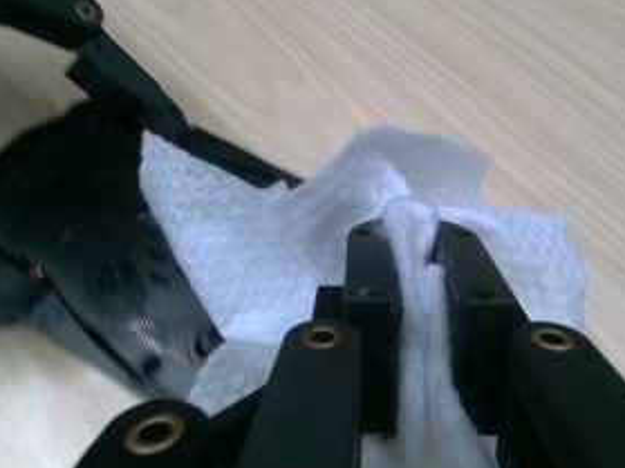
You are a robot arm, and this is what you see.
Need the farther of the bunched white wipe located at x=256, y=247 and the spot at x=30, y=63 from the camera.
the spot at x=30, y=63

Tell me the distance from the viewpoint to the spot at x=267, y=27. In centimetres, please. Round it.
Approximately 23 cm.

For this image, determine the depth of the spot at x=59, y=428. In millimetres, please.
I'd estimate 136 mm.

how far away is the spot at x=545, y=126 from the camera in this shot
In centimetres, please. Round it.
About 19 cm.

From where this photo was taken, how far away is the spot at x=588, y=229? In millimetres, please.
Roughly 166 mm from the viewpoint.

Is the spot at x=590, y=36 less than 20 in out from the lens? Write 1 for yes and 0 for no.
1

